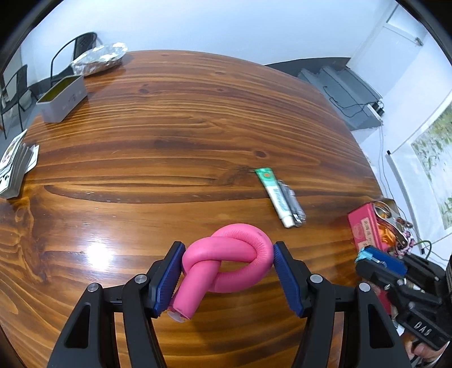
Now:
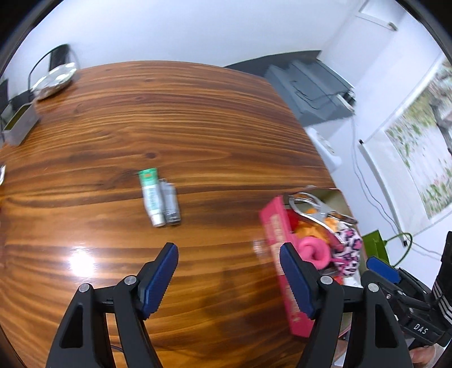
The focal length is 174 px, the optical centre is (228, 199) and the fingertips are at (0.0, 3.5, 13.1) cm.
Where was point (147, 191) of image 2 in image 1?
[272, 192]
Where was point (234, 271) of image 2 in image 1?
[339, 266]
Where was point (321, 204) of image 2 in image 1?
[392, 211]
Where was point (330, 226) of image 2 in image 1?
[398, 228]
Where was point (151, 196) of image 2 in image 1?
[278, 197]
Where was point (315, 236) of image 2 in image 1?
[387, 236]
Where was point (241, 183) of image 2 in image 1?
[333, 189]
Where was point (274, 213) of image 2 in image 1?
[366, 217]
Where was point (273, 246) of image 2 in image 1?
[361, 244]
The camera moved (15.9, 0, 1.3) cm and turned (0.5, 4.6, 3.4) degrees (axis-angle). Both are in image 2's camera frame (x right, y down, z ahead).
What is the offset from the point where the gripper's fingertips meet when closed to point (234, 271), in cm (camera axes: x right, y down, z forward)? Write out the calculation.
Same point in image 1: (339, 266)
Lens distortion: too large to triangulate
Depth ≈ 22.7 cm
Right of the camera ≈ 0.8 cm
Down from the camera ≈ 9.9 cm
From the fingertips = (right, down, depth) - fingertips = (0.8, 9.9, 22.7) - (0.0, 3.5, 13.1) = (0.8, 6.4, 9.6) cm
If I closed now, would that point be between the fingertips? no
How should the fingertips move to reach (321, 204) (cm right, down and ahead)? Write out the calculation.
Same point in image 1: (392, 211)
Lens distortion: too large to triangulate
Depth ≈ 23.2 cm
Right of the camera ≈ 13.7 cm
Down from the camera ≈ 0.8 cm
From the fingertips = (right, down, depth) - fingertips = (13.7, 0.8, 23.2) - (0.0, 3.5, 13.1) = (13.7, -2.7, 10.1) cm
If I closed now, would that point be between the fingertips? no
